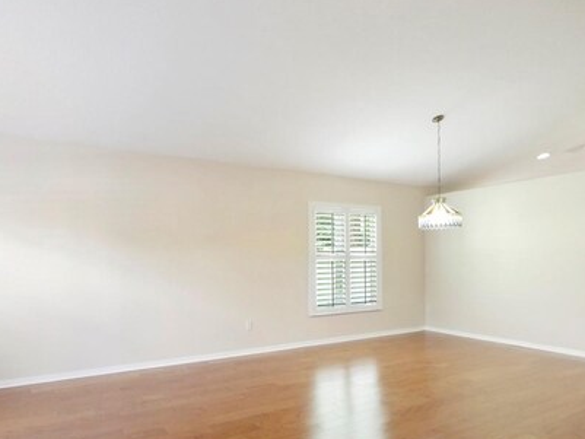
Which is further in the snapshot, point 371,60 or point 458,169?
point 458,169

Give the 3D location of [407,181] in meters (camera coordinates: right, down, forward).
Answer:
(1.93, -0.58, 6.88)

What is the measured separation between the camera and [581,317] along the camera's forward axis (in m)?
5.02

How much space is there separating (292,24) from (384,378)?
3.38m

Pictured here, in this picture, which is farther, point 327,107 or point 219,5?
point 327,107

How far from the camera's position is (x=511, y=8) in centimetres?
335

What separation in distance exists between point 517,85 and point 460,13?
1.56 m

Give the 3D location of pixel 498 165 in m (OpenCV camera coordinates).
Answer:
(3.25, -0.80, 6.60)

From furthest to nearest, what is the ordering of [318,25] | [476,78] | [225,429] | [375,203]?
[375,203] > [476,78] > [318,25] > [225,429]

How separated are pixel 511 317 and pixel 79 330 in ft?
19.0

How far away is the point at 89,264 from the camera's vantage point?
4.21m

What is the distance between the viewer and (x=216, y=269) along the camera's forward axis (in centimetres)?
499

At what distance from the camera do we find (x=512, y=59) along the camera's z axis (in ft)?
13.1

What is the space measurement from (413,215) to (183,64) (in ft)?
16.3

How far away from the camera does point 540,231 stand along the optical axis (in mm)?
5542

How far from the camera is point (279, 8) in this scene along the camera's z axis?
9.83 ft

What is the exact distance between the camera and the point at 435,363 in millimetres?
4580

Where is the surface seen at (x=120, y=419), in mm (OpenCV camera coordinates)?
(-1391, 1616, 2891)

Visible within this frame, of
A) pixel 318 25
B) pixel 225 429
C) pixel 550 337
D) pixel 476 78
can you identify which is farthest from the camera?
pixel 550 337

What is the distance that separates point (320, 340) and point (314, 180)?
2.40 meters

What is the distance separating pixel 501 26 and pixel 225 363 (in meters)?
4.31

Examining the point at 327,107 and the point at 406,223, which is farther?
the point at 406,223

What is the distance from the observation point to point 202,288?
15.9ft
